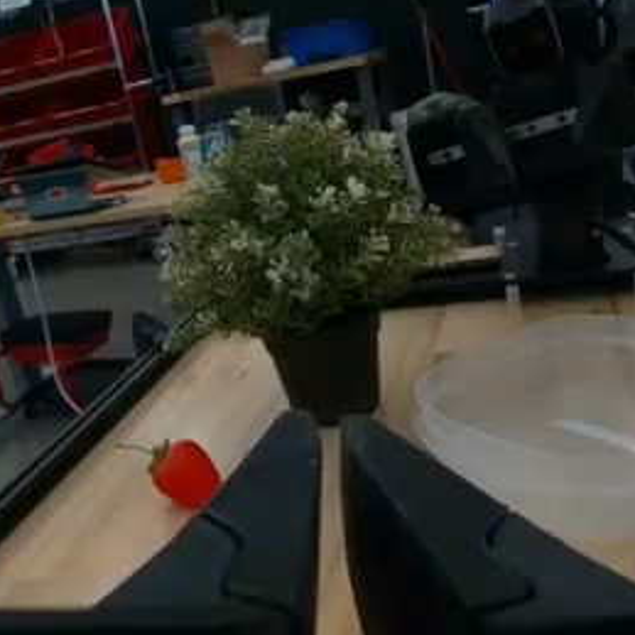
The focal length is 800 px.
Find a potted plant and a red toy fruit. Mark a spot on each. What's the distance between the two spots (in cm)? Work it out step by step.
Potted plant: pixel (307, 234), depth ≈ 50.1 cm
Red toy fruit: pixel (182, 469), depth ≈ 50.0 cm
Gap across the image ≈ 16.8 cm
Depth gap = 50.1 − 50.0 = 0.1 cm
Total distance = √(gap across the image² + depth gap²) = √(16.8² + 0.1²) = 16.8 cm
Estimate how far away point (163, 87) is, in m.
4.74
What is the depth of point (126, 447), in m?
0.61
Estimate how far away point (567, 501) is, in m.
0.39
